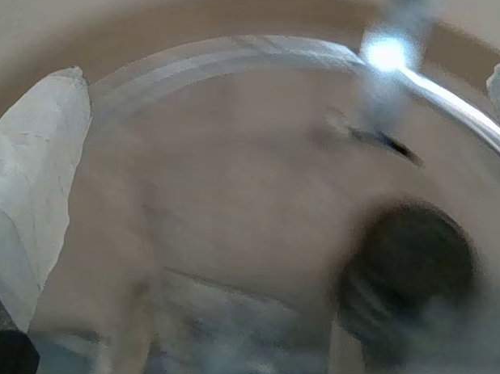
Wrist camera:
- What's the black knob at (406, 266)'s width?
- It measures about 4 cm.
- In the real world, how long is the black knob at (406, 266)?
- Approximately 5 cm.
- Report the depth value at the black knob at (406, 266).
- 17 cm, roughly.
